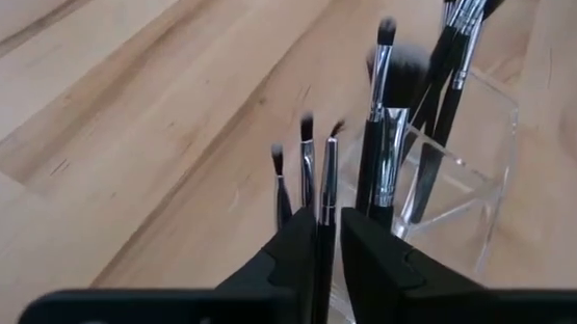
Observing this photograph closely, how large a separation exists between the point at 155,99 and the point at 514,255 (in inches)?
10.28

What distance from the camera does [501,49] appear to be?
0.315 metres

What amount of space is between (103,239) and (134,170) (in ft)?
0.133

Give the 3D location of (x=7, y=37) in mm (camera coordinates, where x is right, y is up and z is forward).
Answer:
(-175, 77, 213)

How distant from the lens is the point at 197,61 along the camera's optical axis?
0.236m

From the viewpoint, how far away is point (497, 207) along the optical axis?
23.8 centimetres

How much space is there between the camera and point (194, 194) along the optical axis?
0.645ft

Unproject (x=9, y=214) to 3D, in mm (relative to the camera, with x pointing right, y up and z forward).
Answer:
(-141, -27, 173)

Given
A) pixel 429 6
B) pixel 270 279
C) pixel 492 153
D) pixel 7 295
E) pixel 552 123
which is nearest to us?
pixel 270 279

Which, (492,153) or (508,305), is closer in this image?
(508,305)

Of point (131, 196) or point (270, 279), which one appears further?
point (131, 196)

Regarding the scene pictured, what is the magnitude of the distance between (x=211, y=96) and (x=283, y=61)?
6.2cm

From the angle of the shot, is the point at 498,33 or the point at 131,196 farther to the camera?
the point at 498,33

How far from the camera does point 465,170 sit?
0.245 meters

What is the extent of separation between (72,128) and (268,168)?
0.383ft

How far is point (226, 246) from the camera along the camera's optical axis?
18.8 centimetres

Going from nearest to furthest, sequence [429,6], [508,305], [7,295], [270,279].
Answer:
[508,305], [270,279], [7,295], [429,6]

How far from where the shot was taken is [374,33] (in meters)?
0.286

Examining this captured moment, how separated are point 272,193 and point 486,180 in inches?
6.37

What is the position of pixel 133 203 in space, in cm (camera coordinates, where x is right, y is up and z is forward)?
(-8.6, -2.3, 18.8)

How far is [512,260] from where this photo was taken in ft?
0.728

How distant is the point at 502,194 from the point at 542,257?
0.161 feet

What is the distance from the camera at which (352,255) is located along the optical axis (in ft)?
0.283
